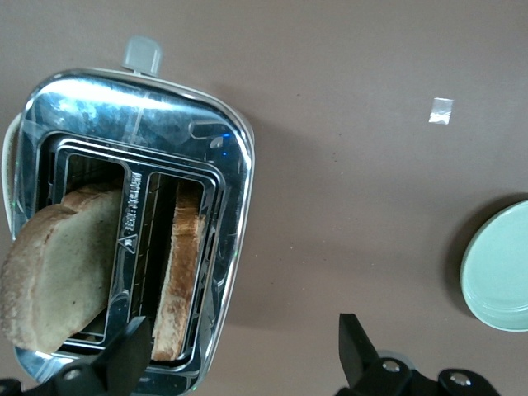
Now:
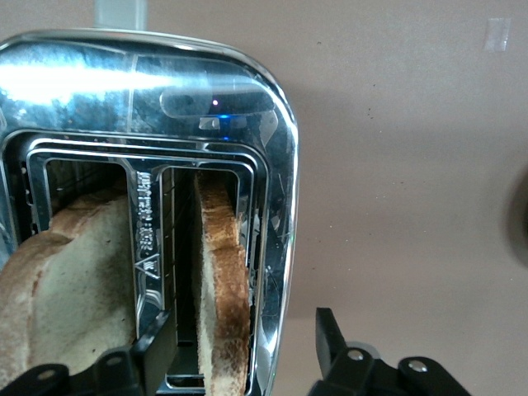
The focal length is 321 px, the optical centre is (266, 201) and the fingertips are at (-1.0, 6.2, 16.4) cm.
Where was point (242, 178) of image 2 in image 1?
[207, 188]
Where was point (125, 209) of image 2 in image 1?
[118, 199]
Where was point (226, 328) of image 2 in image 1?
[174, 289]
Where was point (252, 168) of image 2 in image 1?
[215, 182]
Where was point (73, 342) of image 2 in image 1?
[61, 289]
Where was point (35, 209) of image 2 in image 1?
[53, 187]
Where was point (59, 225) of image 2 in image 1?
[69, 201]
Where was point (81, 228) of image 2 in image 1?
[84, 205]
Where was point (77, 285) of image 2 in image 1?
[73, 247]
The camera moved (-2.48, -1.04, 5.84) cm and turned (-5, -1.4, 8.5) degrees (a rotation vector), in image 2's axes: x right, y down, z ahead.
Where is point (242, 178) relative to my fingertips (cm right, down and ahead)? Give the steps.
Same point in image 1: (207, 188)
Lens distortion: small
Corrected for the turn = (207, 188) rotated by (5, 1.4, -8.5) degrees = (211, 168)
Disparity in x = 211 − 242 = -31 px
Pixels from centre = 211 − 266 = -55 px
Depth = (focal length × move right − pixels from centre × move ahead) / disparity = (321 × (-2.48) − (-55) × 5.84) / (-31) = (-796.08 − (-321.2)) / (-31) = -474.88 / (-31) = 15.3 cm
Right of the camera = (x − centre x) × depth / focal length = (242 − 266) × 15.3 / 321 = -1.1 cm
Down from the camera = (y − centre y) × depth / focal length = (178 − 201) × 15.3 / 321 = -1.1 cm
From the fingertips = (right, down, depth) − fingertips = (-1.1, -1.1, 15.3) − (-1.0, 6.2, 16.4) = (-0.1, -7.3, -1.1) cm
Between the fingers? no
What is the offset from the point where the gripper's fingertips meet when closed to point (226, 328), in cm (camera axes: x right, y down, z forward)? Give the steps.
Same point in image 1: (174, 289)
Lens distortion: small
Corrected for the turn = (174, 289) rotated by (5, 1.4, -8.5) degrees = (196, 271)
Disparity in y = 271 − 328 = -57 px
Pixels from centre = 271 − 201 = 70 px
Depth = (focal length × move down − pixels from centre × move ahead) / disparity = (321 × (-1.04) − 70 × 5.84) / (-57) = (-333.84 − 408.8) / (-57) = -742.64 / (-57) = 13.0 cm
Right of the camera = (x − centre x) × depth / focal length = (226 − 266) × 13.0 / 321 = -1.6 cm
Down from the camera = (y − centre y) × depth / focal length = (328 − 201) × 13.0 / 321 = 5.1 cm
From the fingertips = (right, down, depth) − fingertips = (-1.6, 5.1, 13.0) − (-1.0, 6.2, 16.4) = (-0.6, -1.1, -3.4) cm
Between the fingers? maybe
